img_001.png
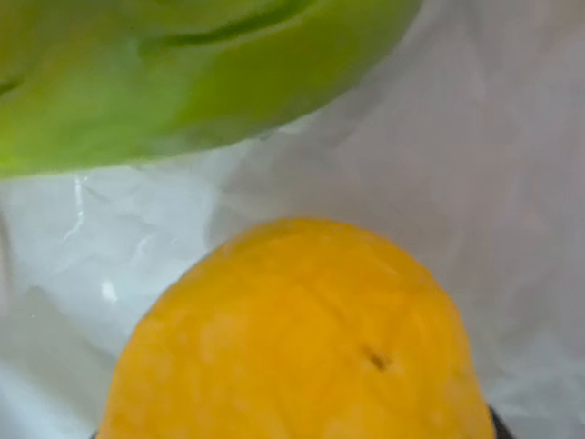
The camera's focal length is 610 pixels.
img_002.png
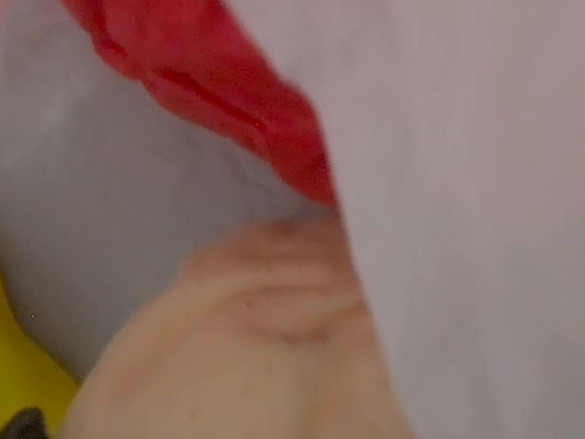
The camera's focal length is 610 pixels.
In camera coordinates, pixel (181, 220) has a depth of 5.4 inches.
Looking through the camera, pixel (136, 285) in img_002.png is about 5.6 inches away.
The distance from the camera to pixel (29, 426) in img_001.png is 6.1 inches.
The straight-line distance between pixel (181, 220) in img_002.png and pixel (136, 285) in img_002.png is 0.7 inches.
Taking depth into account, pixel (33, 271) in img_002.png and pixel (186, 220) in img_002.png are 1.5 inches apart.
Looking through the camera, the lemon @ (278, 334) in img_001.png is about 2.9 inches away.
